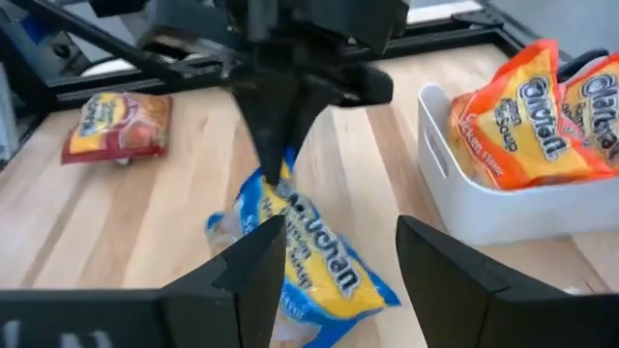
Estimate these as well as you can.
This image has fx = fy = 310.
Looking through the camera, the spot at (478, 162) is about 24 cm away.
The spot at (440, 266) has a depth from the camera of 8 cm.
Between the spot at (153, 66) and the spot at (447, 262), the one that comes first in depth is the spot at (447, 262).
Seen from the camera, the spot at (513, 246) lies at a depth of 26 cm.
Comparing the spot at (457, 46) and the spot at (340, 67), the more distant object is the spot at (457, 46).
